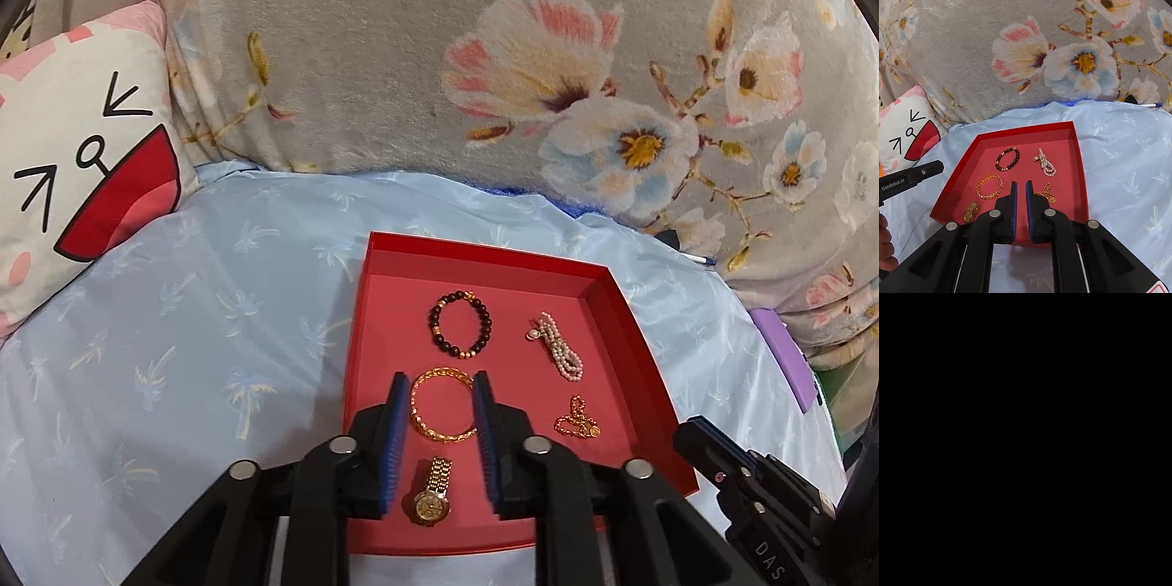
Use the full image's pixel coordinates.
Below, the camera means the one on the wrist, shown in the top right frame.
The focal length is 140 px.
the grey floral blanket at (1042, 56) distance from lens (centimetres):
32
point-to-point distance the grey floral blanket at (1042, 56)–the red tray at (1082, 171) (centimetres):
31
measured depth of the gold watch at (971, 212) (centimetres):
21
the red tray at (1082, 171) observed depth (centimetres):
19
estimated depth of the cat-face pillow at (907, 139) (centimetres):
40
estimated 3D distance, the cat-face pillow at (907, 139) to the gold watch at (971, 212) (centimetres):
43
